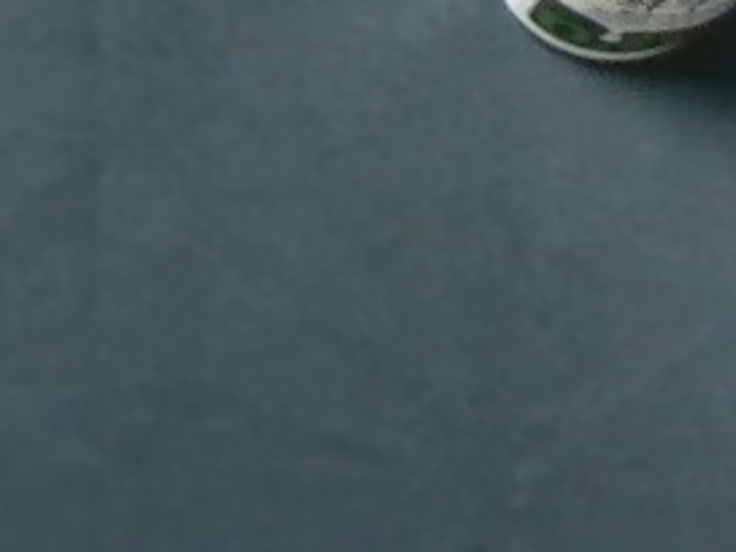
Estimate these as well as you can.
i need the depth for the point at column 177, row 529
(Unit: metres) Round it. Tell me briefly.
Its depth is about 0.36 meters.
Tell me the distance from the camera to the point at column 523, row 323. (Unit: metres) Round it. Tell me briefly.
Depth: 0.36 meters.
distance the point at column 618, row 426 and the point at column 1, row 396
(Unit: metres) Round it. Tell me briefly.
They're about 0.14 meters apart.
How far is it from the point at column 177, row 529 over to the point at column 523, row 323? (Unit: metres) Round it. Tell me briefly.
That's roughly 0.09 meters.
